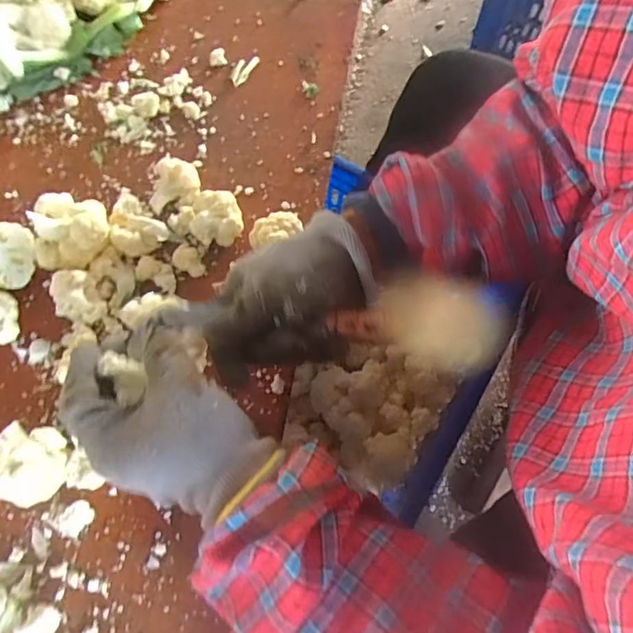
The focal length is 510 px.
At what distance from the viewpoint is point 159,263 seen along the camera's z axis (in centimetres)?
45.0

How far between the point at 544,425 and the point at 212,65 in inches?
19.38

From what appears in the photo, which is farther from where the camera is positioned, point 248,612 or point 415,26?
point 415,26

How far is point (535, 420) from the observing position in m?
0.287

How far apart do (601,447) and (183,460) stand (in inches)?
7.94

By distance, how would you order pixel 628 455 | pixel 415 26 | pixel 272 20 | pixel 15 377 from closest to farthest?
pixel 628 455
pixel 15 377
pixel 272 20
pixel 415 26

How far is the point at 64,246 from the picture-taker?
419 millimetres

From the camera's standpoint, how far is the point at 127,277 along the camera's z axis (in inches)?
17.42

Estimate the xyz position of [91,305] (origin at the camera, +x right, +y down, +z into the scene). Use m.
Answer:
(-0.186, -0.009, 0.422)

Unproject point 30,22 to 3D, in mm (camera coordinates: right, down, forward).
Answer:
(-282, -291, 503)

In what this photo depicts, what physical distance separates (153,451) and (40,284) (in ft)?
0.892

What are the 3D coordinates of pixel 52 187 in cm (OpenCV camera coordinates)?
(-25.8, -12.6, 49.7)

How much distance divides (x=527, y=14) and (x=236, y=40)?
66.4 cm

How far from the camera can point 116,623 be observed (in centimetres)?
35.4

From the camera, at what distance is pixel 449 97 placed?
52.4cm

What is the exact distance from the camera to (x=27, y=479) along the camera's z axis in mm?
356

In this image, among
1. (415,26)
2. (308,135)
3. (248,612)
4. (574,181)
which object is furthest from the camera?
(415,26)

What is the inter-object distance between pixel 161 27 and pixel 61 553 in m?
0.539

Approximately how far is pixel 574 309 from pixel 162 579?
1.128 ft

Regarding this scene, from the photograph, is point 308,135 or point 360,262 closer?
point 360,262

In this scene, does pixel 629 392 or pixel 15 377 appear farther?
pixel 15 377

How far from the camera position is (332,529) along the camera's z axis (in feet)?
0.823

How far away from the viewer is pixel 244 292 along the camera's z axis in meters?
0.319
